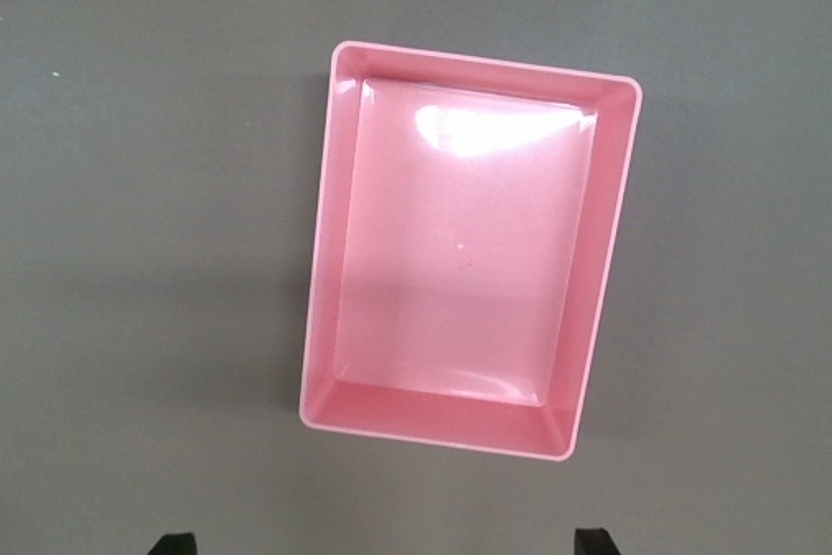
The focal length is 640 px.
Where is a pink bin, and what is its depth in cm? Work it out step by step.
Pixel: (322, 241)
Edge pixels: (315, 232), (609, 271)
Span in the image = √((609 - 315)² + (271 - 232)²) = 297 px
True span ≈ 24.6 cm
Depth = focal length · true span / span in the image = 640 · 24.6 / 297 = 53.0 cm
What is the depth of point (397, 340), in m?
0.642
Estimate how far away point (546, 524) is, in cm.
68.0
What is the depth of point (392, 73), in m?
0.564
